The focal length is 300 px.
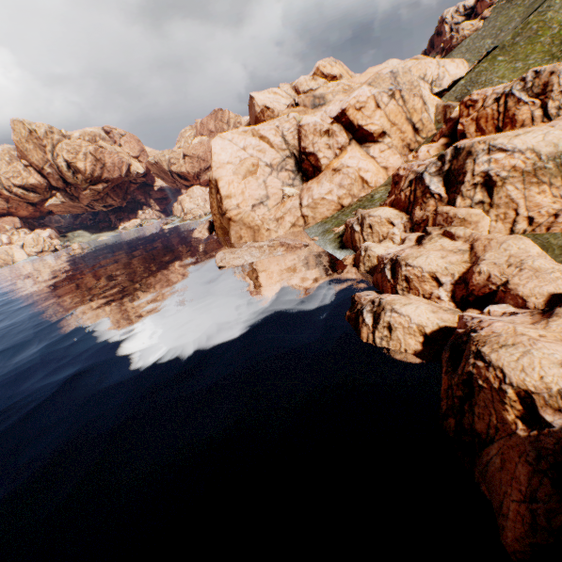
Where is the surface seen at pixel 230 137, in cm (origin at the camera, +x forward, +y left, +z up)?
(6059, 1016, 2852)

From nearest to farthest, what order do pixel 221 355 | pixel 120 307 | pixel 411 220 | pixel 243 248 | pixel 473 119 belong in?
1. pixel 221 355
2. pixel 411 220
3. pixel 120 307
4. pixel 243 248
5. pixel 473 119

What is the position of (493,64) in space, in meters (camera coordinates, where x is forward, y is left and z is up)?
(64.16, -44.27, 45.04)

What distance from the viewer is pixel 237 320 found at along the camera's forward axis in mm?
25614

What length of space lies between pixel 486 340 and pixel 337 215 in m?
40.3

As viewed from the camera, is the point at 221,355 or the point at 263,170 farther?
the point at 263,170

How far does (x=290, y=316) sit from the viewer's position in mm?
24190

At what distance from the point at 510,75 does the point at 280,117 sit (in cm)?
4481

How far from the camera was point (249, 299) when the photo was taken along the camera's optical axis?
1150 inches

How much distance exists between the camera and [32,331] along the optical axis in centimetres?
3466

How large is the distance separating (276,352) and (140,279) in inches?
1355

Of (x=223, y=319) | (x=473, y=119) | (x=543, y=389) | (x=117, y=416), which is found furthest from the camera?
(x=473, y=119)

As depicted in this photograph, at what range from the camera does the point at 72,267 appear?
7165cm

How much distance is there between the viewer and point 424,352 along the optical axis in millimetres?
16418

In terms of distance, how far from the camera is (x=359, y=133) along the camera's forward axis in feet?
187

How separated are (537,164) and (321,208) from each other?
105ft

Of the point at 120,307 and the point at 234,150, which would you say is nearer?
the point at 120,307

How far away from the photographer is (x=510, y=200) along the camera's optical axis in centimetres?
2282

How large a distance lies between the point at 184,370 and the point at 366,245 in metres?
20.5

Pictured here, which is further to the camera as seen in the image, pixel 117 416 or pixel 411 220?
pixel 411 220

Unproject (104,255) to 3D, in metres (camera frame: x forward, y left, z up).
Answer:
(78.39, 46.29, 6.62)

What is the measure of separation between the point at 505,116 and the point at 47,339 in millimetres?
63816

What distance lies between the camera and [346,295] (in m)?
25.6
